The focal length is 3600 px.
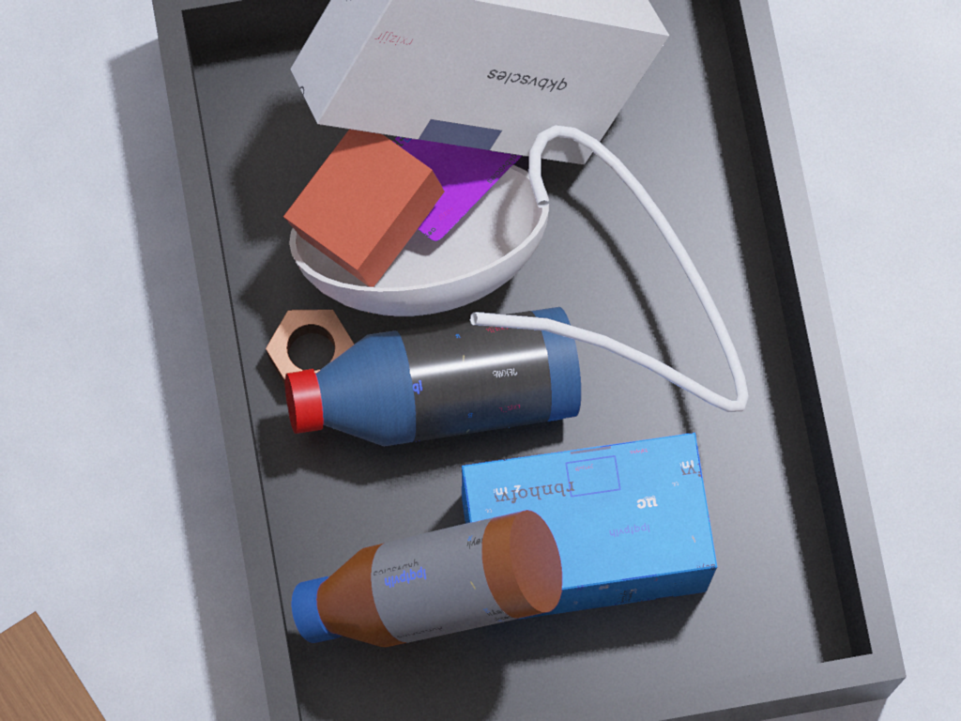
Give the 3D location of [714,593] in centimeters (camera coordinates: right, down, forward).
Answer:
(11.6, 11.6, 178.5)

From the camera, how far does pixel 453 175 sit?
5.912 feet

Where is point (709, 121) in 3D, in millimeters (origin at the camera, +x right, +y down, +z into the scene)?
(117, -122, 1840)

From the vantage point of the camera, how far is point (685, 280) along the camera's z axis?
5.974ft

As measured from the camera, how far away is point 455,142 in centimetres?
175.5

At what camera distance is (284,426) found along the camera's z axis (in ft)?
5.912

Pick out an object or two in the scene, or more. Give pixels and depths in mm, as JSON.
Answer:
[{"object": "block", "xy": [365, 204], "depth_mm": 1735}]

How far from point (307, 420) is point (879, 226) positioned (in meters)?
0.315

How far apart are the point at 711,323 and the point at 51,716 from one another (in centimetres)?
37.0

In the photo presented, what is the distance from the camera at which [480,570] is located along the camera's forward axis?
1657mm

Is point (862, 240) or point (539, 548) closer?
point (539, 548)

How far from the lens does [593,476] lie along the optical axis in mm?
1722

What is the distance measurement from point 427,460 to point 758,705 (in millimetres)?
215

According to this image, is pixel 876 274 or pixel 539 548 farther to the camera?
pixel 876 274

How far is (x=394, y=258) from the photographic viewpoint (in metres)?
1.777

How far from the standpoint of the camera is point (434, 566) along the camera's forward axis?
1669 millimetres

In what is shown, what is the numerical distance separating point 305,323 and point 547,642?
19.9cm

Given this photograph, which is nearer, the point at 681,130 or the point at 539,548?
the point at 539,548
